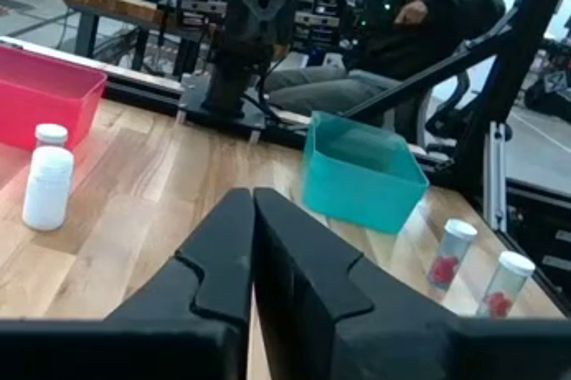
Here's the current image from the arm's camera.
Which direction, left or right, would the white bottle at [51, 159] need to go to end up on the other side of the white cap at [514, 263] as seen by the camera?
right
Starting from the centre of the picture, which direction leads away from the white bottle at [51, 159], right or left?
right
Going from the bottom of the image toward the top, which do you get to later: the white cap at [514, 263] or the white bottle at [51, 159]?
the white bottle
